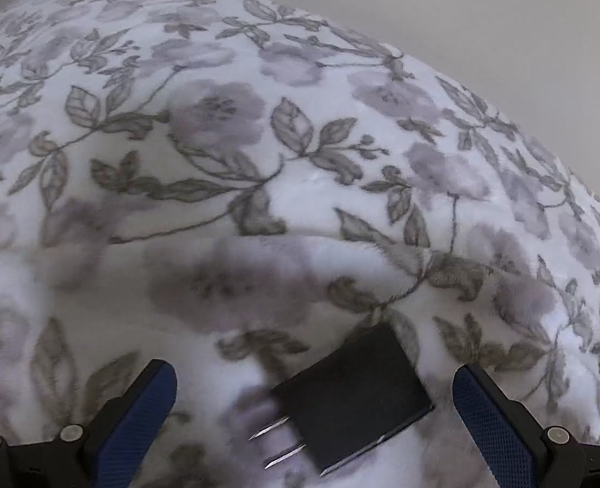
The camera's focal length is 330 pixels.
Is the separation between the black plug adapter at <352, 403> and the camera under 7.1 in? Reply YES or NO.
YES.
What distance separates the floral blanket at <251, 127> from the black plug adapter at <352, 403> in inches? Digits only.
6.2
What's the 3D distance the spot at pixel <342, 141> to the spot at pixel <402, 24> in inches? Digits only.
7.2
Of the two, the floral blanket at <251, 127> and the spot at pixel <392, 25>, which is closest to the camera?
floral blanket at <251, 127>
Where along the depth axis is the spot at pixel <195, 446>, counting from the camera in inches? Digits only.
4.3
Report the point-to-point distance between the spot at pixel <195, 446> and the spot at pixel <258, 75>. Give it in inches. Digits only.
8.9
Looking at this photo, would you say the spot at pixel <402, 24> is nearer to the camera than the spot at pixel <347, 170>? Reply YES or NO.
NO.
